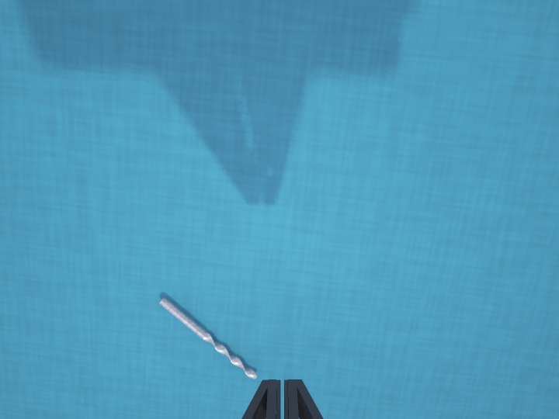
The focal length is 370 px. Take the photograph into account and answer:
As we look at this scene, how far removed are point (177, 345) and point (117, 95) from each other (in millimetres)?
103

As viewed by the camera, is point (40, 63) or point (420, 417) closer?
point (40, 63)

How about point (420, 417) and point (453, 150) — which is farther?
point (420, 417)

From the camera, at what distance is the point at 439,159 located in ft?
0.440

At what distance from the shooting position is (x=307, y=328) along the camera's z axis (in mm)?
152

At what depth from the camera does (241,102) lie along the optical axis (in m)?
0.132

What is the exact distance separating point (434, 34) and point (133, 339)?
164 mm

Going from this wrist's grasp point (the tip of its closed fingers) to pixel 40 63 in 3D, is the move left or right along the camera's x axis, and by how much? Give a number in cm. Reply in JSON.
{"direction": "left", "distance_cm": 8.5}

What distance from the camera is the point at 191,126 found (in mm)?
135

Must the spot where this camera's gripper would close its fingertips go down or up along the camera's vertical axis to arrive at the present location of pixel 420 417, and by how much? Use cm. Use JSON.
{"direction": "down", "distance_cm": 4.3}

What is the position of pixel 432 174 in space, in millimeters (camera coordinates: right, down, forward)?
(56, -13, 135)

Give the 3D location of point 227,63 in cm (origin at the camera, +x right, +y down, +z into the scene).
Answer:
(-1.8, -5.1, 12.9)

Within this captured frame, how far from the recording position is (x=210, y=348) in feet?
0.513

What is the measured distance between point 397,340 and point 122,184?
12.6 cm

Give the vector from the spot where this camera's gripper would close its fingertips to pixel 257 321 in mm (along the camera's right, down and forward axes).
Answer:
(-10, 0, 58)

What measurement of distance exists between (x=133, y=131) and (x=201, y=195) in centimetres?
3.3

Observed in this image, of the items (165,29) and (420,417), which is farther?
(420,417)

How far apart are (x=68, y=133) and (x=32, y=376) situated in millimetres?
109

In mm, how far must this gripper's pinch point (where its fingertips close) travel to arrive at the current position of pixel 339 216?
67

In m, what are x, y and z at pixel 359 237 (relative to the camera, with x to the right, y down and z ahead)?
(0.031, 0.011, 0.142)

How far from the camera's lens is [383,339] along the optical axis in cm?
15.2

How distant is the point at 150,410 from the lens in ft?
0.542

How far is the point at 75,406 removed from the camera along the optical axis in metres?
0.166

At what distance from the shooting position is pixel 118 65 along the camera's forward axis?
13.1 centimetres

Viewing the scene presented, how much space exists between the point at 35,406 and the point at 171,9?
17.8 cm
